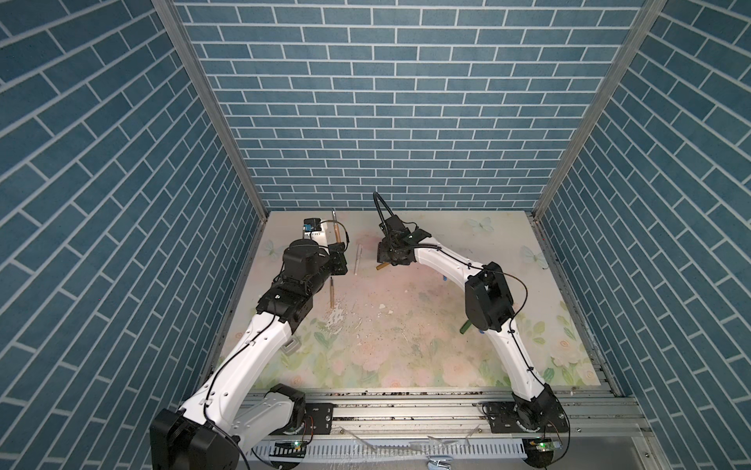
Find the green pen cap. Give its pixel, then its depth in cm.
(464, 328), 91.1 cm
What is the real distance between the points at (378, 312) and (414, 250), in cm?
31.3
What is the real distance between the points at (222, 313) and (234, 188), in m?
0.448
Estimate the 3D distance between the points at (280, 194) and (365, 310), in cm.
61.4
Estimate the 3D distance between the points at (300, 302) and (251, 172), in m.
0.773
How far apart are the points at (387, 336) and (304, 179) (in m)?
0.676
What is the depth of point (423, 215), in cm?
124.2
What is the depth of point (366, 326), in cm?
92.0
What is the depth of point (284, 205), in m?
1.247
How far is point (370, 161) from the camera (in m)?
1.061
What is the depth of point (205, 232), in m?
0.887
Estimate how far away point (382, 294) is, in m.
0.989
